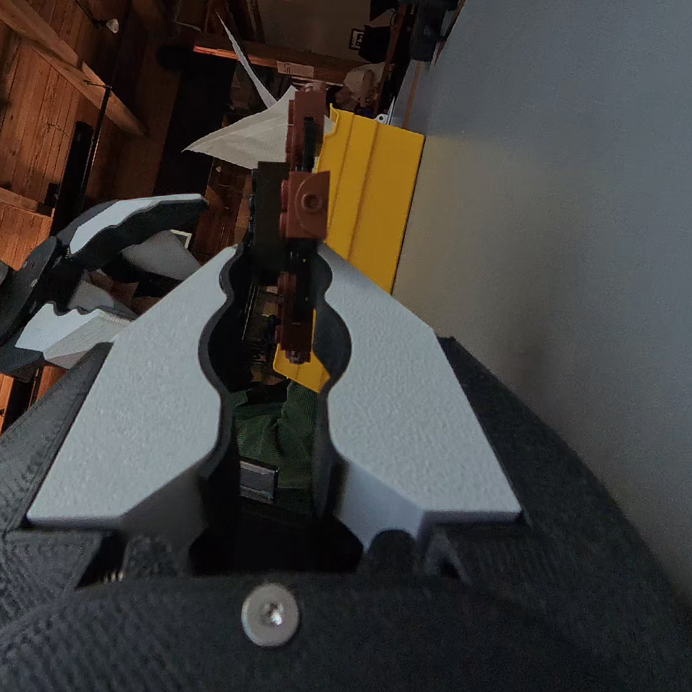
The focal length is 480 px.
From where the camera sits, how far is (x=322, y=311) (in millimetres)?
104

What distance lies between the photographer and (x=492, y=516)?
0.071 m

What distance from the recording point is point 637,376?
112 millimetres

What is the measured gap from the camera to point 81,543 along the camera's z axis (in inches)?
2.38

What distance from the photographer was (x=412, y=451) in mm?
77

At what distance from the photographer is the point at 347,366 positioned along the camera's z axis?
91mm

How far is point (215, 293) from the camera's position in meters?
0.104

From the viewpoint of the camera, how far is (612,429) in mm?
117

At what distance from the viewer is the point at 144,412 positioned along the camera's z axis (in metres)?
0.077
